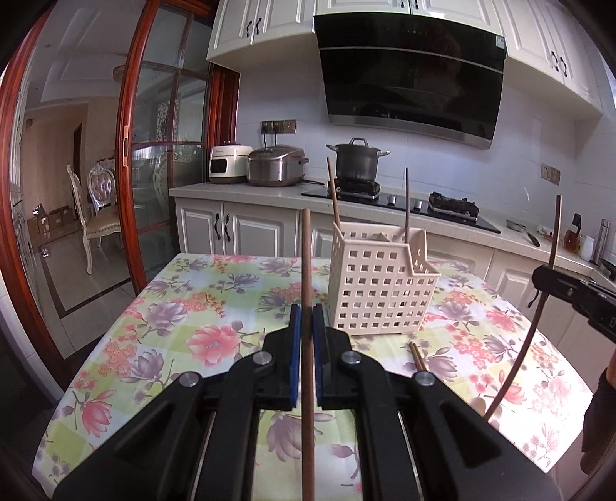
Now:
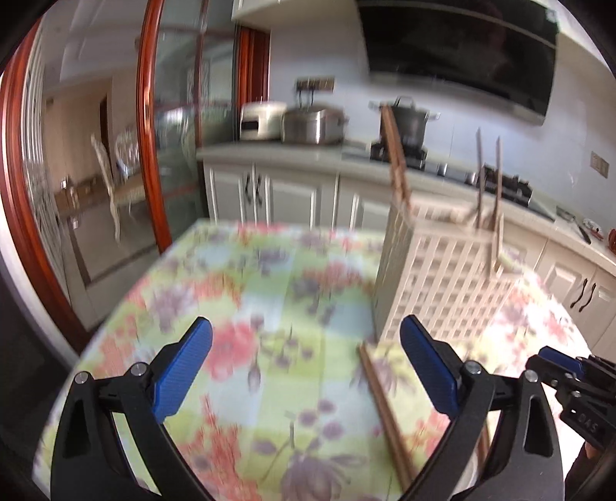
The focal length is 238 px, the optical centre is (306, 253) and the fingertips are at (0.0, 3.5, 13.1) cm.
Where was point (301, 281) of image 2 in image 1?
[269, 295]
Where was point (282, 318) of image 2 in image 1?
[256, 322]
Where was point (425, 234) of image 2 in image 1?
[353, 245]
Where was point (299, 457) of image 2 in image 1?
[279, 416]
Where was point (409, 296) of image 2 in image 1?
[349, 295]
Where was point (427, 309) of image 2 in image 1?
[365, 304]
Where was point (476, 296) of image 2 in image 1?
[404, 291]
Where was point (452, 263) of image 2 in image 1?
[377, 266]
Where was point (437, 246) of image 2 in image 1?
[364, 253]
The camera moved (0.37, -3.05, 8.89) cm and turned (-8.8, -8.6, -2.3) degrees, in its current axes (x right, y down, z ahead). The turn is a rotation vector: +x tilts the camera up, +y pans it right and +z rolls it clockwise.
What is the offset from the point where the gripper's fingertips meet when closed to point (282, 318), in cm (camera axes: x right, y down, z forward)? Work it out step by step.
Same point in image 1: (256, 322)
Lens distortion: small
Corrected for the turn = (256, 322) rotated by (8.8, 8.6, 2.3) degrees = (292, 282)
Parallax in y = 282 − 318 = -36 px
Pixels from centre = 282 − 253 = 29 px
Depth = (focal length × move down − pixels from centre × move ahead) / parallax = (238 × (-3.05) − 29 × 8.89) / (-36) = (-725.9 − 257.81) / (-36) = -983.71 / (-36) = 27.3 cm
Right of the camera ≈ -2.9 cm
Down from the camera ≈ 7.6 cm
From the fingertips = (right, down, depth) − fingertips = (-2.9, 7.6, 27.3) − (0.0, 3.5, 13.1) = (-2.9, 4.1, 14.2) cm
Between the fingers? no
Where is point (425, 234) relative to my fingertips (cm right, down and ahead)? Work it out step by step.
Same point in image 1: (353, 245)
Lens distortion: too large to triangulate
Depth ≈ 16.5 cm
Right of the camera ≈ 9.0 cm
Down from the camera ≈ -1.5 cm
From the fingertips = (right, down, depth) − fingertips = (9.0, -1.5, 16.5) − (0.0, 3.5, 13.1) = (9.0, -5.0, 3.4) cm
Between the fingers? no
